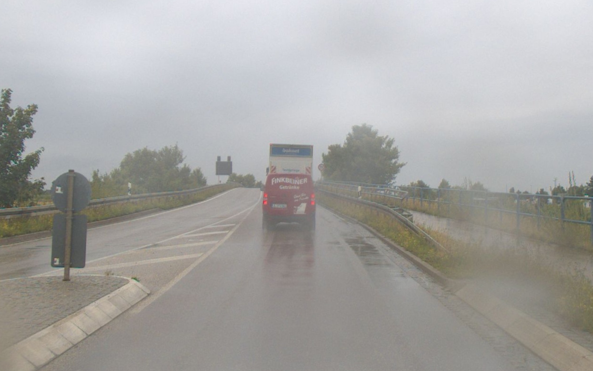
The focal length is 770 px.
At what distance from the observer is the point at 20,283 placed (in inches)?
434

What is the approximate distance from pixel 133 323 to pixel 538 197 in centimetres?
1599

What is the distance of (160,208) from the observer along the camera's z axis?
4037 centimetres

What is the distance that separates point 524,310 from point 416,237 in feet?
37.3

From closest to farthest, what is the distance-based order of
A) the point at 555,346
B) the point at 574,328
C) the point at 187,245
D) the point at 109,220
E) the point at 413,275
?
the point at 555,346 < the point at 574,328 < the point at 413,275 < the point at 187,245 < the point at 109,220

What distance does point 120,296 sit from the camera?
10.0 metres

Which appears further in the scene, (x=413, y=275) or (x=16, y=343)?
(x=413, y=275)

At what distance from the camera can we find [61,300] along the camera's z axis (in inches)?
373

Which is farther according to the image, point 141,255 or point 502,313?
point 141,255

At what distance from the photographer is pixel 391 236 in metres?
22.7

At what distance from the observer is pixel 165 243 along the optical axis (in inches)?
851

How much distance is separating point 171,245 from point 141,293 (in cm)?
990

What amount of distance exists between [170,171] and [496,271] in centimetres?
6615

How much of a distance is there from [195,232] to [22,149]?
35.0 ft

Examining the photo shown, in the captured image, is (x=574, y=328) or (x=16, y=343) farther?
(x=574, y=328)

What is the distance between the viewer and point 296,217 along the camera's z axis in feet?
83.8

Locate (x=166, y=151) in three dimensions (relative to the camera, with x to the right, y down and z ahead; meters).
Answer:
(-13.33, -3.29, 78.83)

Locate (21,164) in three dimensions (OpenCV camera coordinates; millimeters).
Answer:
(-11286, -828, 31682)

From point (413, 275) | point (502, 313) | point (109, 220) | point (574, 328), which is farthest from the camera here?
point (109, 220)

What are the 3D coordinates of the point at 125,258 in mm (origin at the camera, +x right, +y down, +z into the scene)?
(-3787, 1540, 17033)

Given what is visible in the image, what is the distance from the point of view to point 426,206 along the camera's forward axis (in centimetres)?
3885

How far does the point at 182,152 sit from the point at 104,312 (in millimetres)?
71863

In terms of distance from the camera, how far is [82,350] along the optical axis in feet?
24.7
